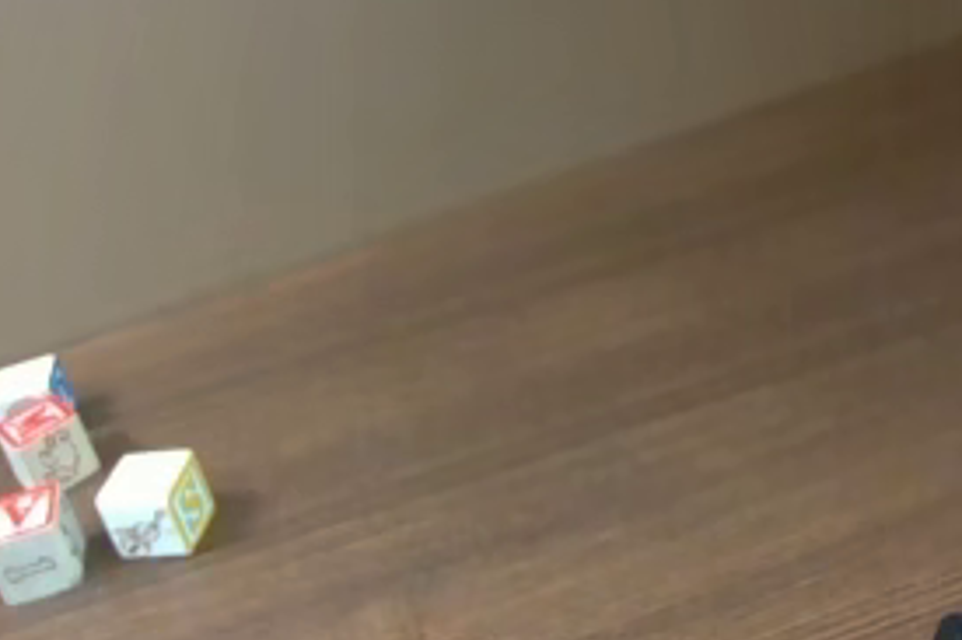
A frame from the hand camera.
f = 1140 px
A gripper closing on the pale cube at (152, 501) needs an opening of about 4.2 cm.
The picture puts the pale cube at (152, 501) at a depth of 42.4 cm.
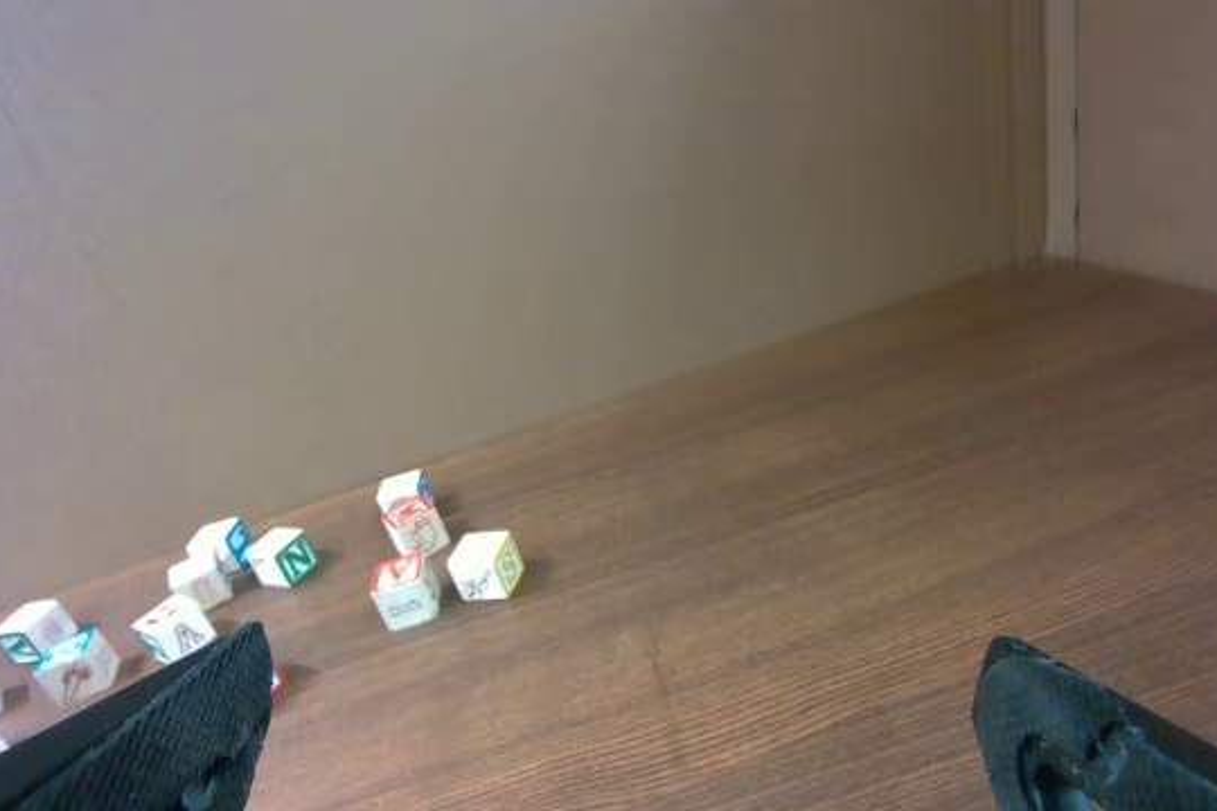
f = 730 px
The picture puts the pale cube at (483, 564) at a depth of 42.4 cm.
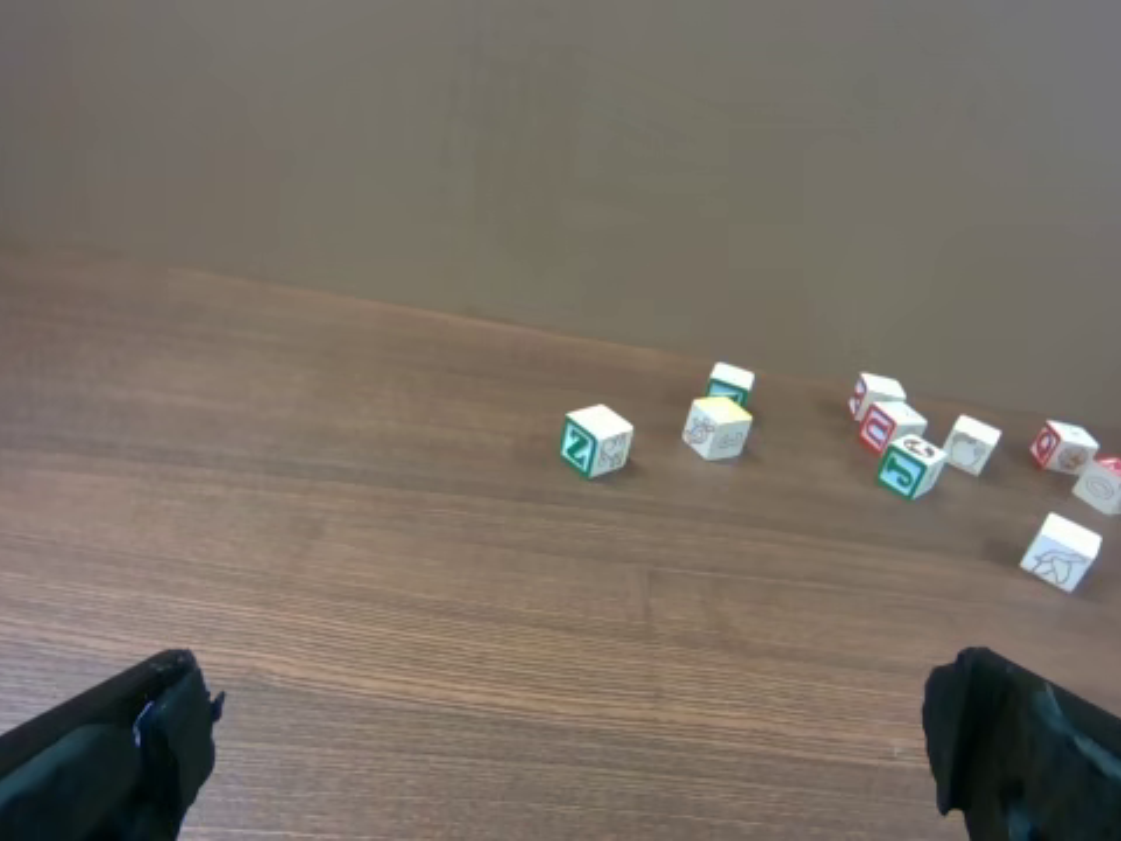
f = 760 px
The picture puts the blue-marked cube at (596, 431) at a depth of 44.5 cm.
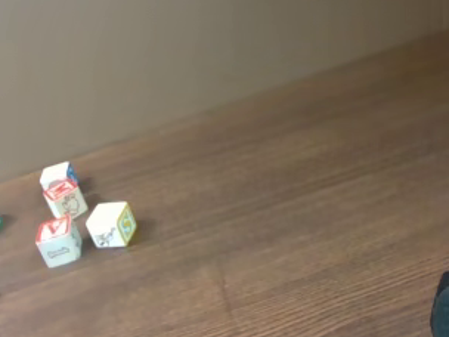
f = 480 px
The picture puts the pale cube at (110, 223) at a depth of 42.4 cm.
